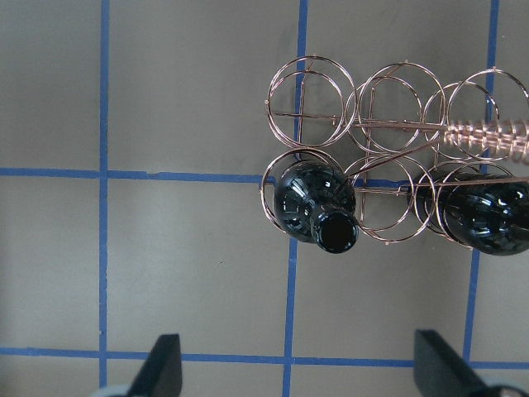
<question>Distance between end-effector fingertips and the bottle at (309, 186) in centimeters?</question>
<answer>17.5 centimeters</answer>
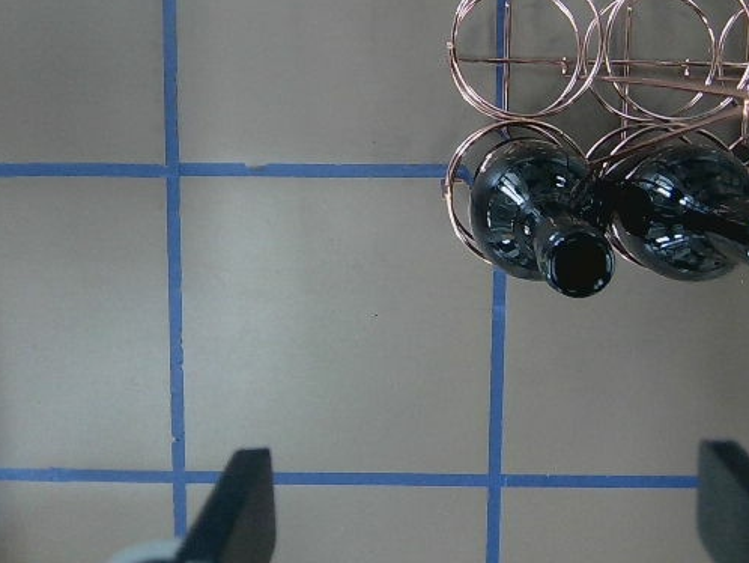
<question>Distance between end-effector fingertips and the bottle at (570, 246) in centimeters?</question>
<answer>12.2 centimeters</answer>
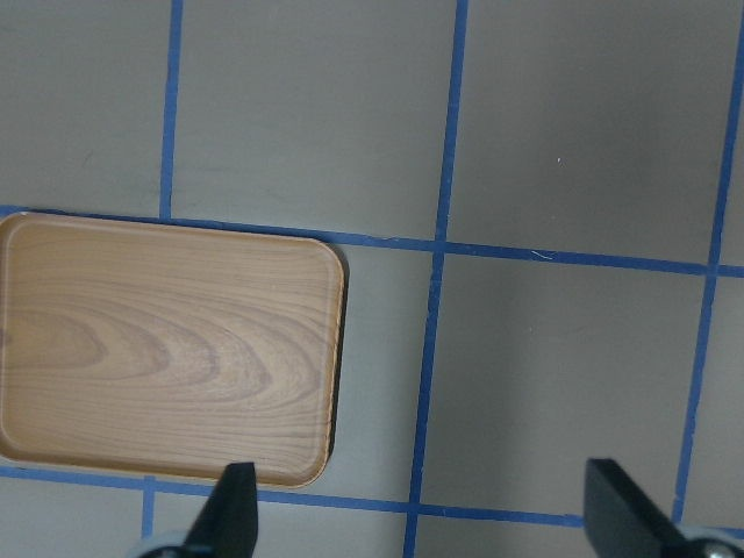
<question>Distance between end-effector fingertips and the wooden tray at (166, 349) in centimeters?</question>
<answer>38.1 centimeters</answer>
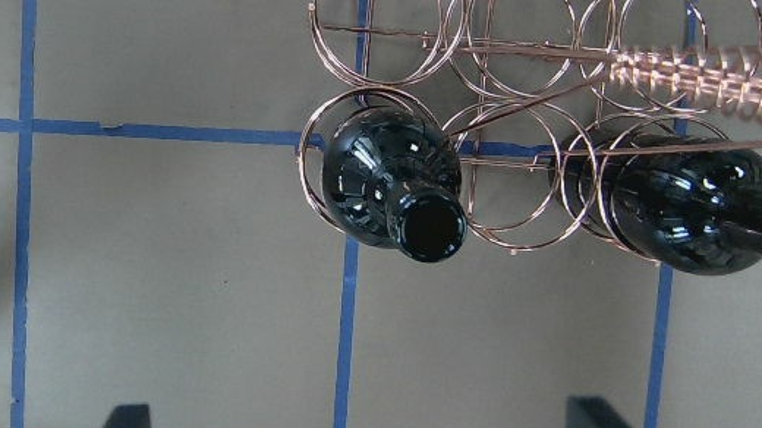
<question>Distance between end-effector fingertips and the bottle at (390, 160) in centimeters?</question>
<answer>18.1 centimeters</answer>
